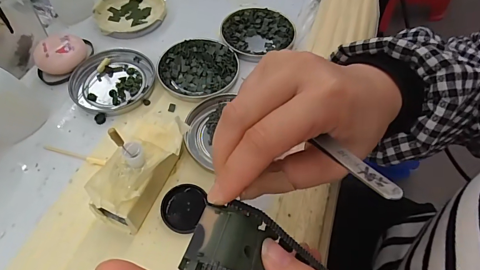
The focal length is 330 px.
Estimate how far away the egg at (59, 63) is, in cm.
32.7
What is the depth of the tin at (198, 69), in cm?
32.6
